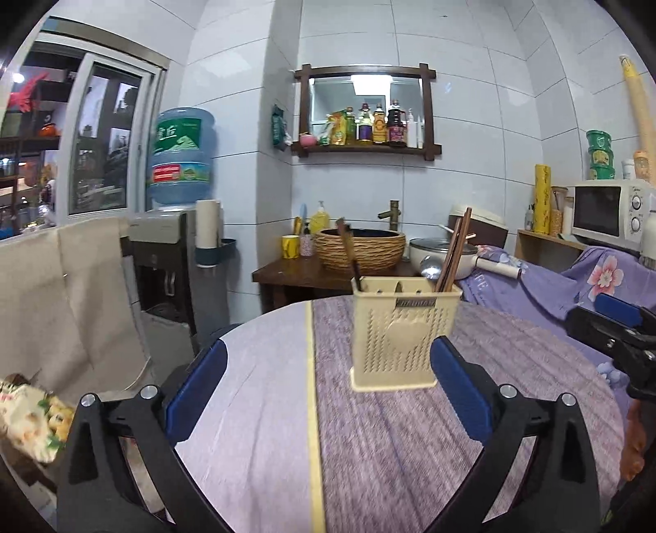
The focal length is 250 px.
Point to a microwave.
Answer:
(611, 211)

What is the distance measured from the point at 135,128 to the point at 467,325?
4.611 ft

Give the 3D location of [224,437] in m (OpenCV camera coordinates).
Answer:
(-0.123, 0.206, 0.231)

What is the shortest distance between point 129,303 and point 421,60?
1.913 metres

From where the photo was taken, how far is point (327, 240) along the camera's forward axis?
939 mm

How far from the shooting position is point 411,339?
0.309 m

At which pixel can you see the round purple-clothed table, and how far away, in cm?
(410, 443), 23.1 cm

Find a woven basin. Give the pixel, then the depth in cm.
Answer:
(361, 246), 88.5 cm

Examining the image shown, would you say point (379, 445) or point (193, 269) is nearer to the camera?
point (379, 445)

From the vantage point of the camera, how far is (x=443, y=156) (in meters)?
1.133

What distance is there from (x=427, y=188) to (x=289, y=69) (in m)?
0.990

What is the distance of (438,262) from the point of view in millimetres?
365

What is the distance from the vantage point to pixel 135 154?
0.788 m

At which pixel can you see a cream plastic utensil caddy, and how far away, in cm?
[404,332], 30.6 cm

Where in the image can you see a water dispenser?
(172,263)

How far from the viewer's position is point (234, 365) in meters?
0.382

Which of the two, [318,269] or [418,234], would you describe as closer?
[318,269]

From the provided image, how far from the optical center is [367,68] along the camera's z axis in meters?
1.045

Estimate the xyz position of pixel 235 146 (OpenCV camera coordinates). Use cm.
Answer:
(-38.5, -49.5, 92.2)

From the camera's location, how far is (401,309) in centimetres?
29.9

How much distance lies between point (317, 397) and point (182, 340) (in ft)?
2.500

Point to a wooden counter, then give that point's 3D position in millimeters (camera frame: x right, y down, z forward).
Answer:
(326, 274), at (-4, 36, 968)

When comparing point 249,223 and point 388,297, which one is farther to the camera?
point 249,223
